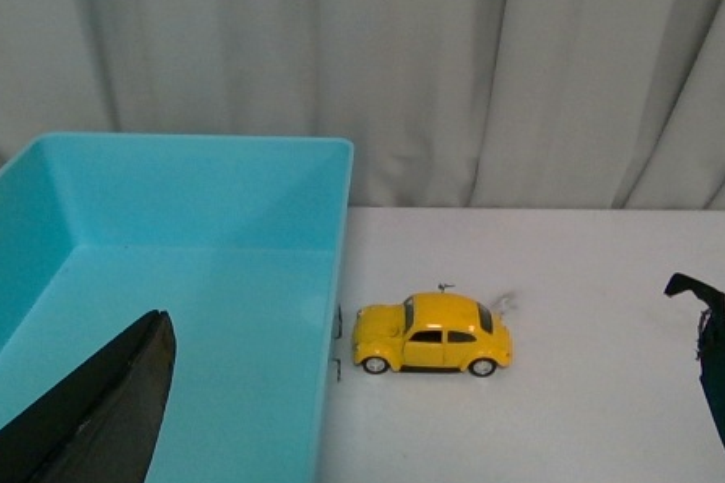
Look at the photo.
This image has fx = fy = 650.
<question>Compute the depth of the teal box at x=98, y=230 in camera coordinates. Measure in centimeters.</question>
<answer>~52.9 cm</answer>
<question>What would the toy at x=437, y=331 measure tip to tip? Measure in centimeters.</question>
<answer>~10.2 cm</answer>
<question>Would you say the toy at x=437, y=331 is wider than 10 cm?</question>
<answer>no</answer>
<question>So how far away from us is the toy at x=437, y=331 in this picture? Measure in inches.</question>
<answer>~16.2 in</answer>
